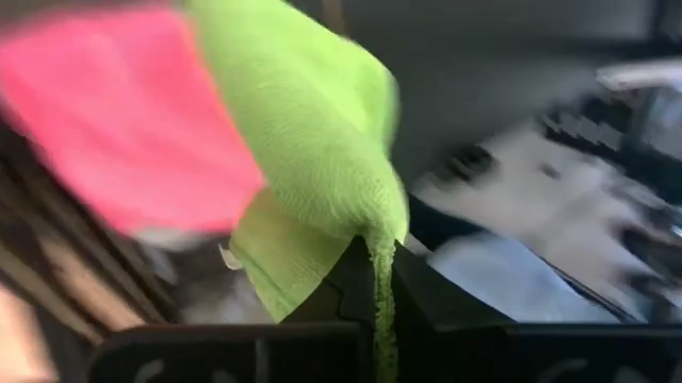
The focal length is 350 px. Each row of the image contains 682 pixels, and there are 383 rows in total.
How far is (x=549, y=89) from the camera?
1.687ft

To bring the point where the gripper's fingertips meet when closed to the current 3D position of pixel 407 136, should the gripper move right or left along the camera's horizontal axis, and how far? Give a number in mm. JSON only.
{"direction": "right", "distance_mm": 69}

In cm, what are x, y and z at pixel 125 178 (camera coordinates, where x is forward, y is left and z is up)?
(23.8, 15.2, 1.2)

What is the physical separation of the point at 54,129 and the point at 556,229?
78.91 inches

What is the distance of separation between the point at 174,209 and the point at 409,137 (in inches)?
11.10

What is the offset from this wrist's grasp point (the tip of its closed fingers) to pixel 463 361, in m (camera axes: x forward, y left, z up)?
(-0.063, -0.006, -0.004)

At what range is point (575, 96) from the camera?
1.808 ft

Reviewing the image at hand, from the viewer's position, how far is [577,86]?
1.776 ft

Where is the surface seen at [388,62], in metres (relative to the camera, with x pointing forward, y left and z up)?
(0.371, -0.048, 0.143)

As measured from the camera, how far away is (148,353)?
35 millimetres

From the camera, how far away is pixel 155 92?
0.728ft

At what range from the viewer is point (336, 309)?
0.205ft

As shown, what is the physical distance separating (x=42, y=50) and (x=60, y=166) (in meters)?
0.070

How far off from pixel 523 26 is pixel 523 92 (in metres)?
0.092

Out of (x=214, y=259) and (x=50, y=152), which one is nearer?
(x=50, y=152)

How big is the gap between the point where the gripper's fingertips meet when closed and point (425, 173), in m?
0.379

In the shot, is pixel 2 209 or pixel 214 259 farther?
pixel 214 259

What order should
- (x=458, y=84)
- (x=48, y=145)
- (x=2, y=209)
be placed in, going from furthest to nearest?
(x=458, y=84)
(x=2, y=209)
(x=48, y=145)

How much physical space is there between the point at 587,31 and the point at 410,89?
12.42 inches

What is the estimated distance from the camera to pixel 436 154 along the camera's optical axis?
1.525 ft

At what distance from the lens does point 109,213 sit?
0.243 metres

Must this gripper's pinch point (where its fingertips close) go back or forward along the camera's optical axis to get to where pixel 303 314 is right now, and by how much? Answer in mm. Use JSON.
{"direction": "back", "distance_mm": 49}

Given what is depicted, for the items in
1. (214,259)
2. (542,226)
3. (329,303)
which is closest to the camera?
(329,303)

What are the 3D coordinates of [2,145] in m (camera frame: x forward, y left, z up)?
(0.221, 0.221, 0.032)

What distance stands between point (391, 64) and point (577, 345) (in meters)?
0.374

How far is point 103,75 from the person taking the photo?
203mm

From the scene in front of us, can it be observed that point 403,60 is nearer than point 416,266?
No
